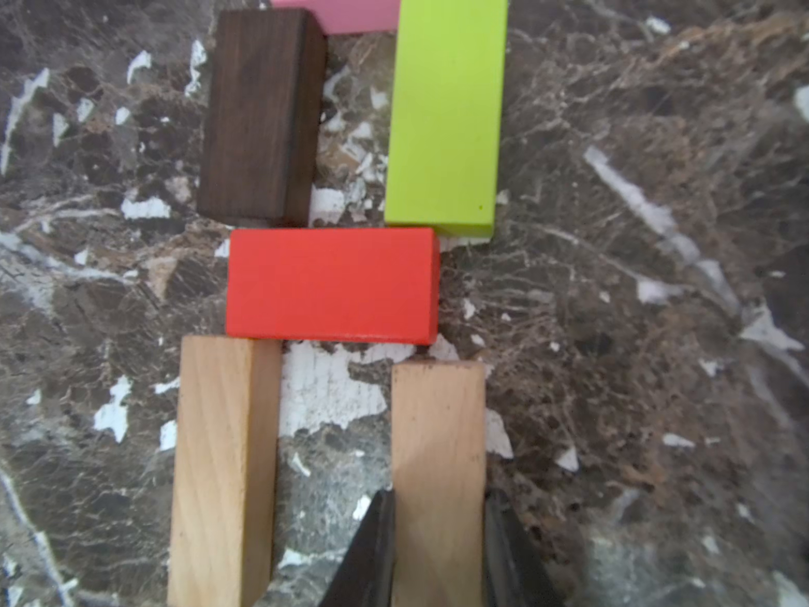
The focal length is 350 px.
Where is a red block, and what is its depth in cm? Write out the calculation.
Position in the image: (332, 286)
Endpoints: (228, 278), (439, 286)
Apparent span = √((439 - 228)² + (286 - 278)²) = 211 px
Actual span ≈ 6.2 cm
Distance from the camera = focal length · actual span / apparent span = 350 · 6.2 / 211 = 10.3 cm
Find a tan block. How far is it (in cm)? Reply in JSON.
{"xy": [223, 474], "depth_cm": 10.1}
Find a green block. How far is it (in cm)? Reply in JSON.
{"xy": [447, 117], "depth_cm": 9.4}
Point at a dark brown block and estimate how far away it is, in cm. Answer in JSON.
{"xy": [262, 117], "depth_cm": 10.3}
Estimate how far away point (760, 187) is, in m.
0.10
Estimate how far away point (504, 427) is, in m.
0.10
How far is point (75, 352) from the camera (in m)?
0.13
